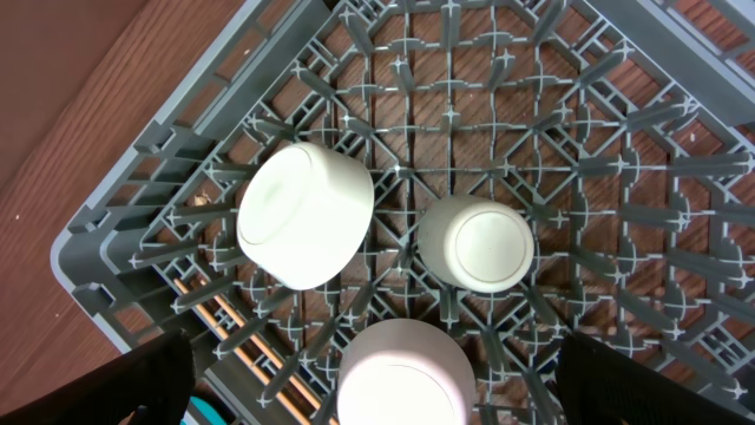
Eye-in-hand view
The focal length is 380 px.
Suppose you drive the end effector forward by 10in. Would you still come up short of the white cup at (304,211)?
No
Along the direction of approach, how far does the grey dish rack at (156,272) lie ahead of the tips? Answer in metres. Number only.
0.268
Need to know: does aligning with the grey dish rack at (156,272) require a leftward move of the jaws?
Yes
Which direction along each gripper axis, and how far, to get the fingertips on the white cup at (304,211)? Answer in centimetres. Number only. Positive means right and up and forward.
(-4.8, -3.8, 16.6)
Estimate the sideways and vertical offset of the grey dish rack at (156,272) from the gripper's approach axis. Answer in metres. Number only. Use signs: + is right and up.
(-0.234, -0.156)
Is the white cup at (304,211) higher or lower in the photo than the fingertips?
Higher
